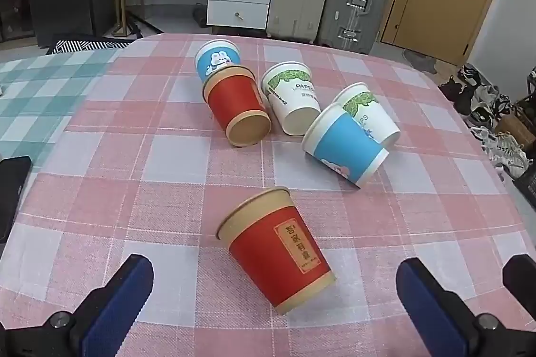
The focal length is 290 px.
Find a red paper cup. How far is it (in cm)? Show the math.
Location: (264, 234)
Endpoints: (245, 201), (304, 302)
Size in pixels = √((304 − 245)² + (302 − 201)²) = 117 px
Real size ≈ 8.5 cm
Distance from the camera = focal length × real size ÷ size in pixels = 290 × 8.5 ÷ 117 = 21.1 cm
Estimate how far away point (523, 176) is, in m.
1.13
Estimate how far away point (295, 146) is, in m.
0.37
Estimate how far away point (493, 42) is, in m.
1.87
